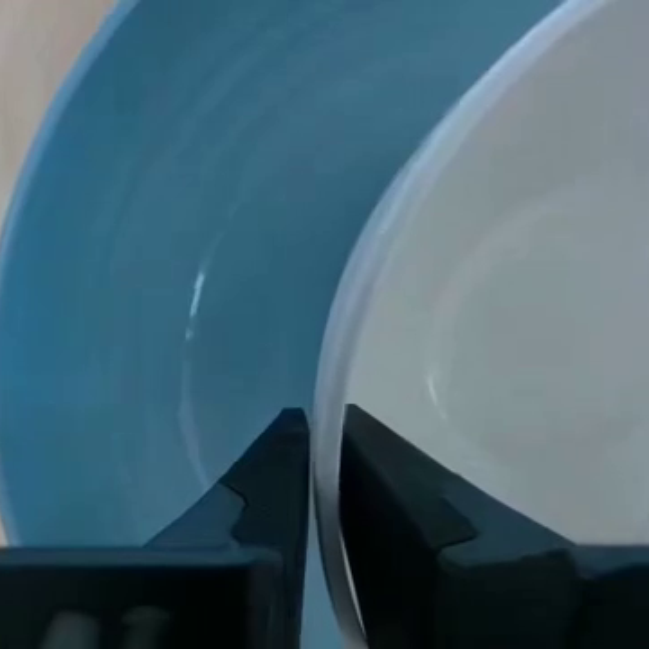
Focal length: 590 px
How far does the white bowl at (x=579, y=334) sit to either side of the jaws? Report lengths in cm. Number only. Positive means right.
5.8

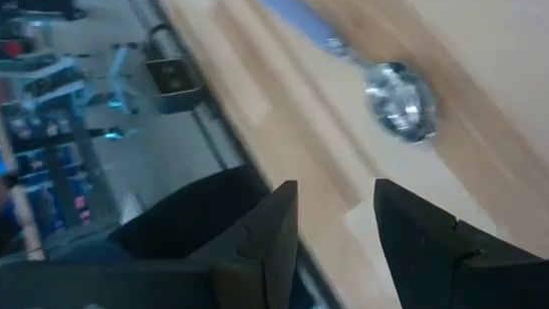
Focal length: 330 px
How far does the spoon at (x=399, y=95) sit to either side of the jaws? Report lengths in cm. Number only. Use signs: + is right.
3.5

